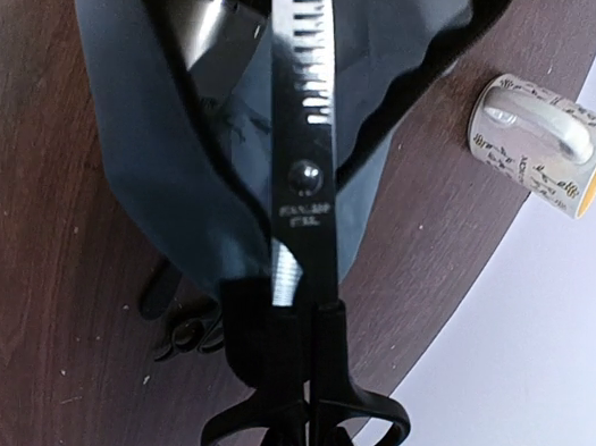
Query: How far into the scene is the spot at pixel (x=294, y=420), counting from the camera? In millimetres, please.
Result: 78 mm
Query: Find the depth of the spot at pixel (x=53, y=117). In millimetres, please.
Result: 129 mm
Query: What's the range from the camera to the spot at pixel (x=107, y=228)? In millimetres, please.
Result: 171 mm
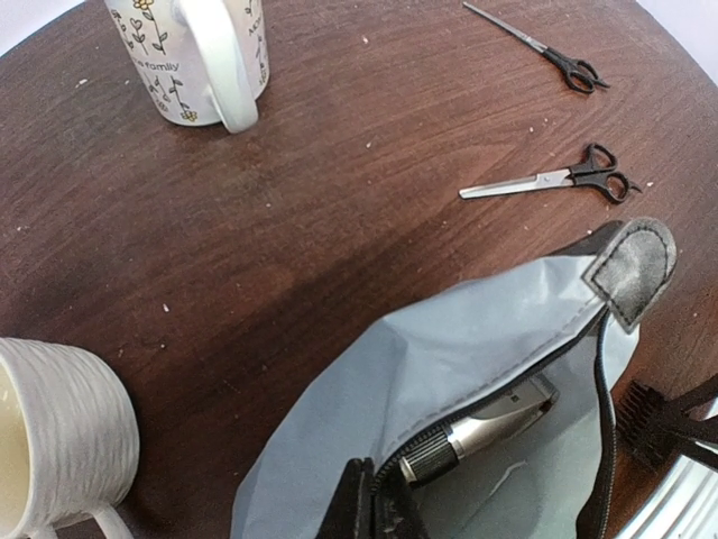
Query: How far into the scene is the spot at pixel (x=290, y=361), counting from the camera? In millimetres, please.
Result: 194 mm
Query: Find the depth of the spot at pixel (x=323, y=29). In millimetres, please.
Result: 268 mm
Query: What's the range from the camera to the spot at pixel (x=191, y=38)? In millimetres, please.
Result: 152 mm
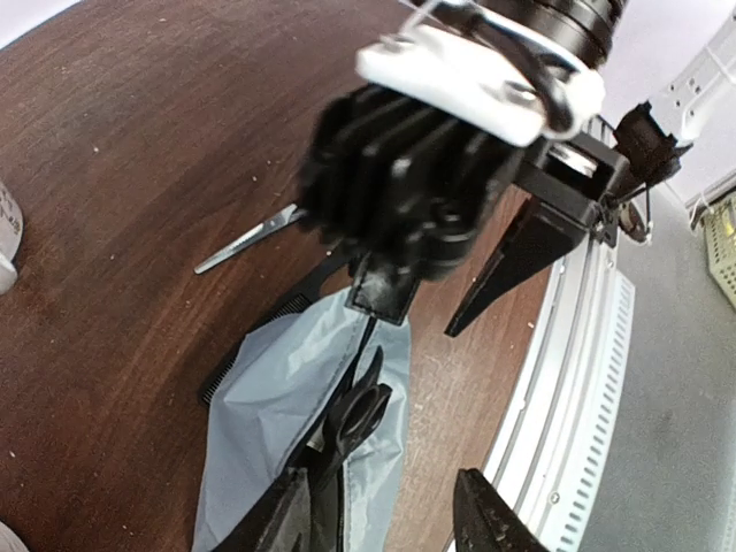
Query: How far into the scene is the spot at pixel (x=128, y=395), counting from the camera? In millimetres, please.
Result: 208 mm
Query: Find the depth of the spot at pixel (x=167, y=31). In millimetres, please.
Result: 341 mm
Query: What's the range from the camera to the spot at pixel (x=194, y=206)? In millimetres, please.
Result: 273 mm
